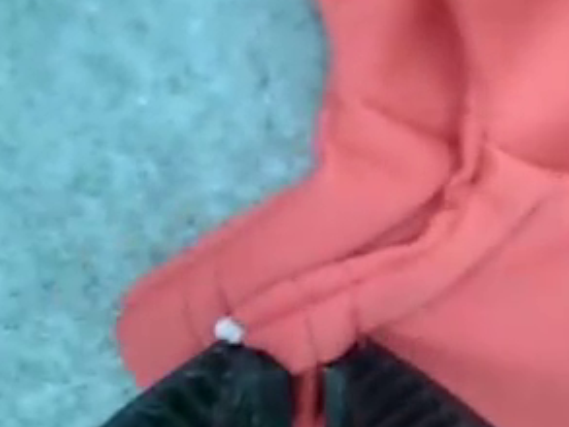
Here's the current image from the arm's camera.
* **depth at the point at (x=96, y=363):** 5.0 inches
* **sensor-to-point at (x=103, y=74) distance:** 4.3 inches
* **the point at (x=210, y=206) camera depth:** 4.5 inches
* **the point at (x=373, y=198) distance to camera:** 4.3 inches
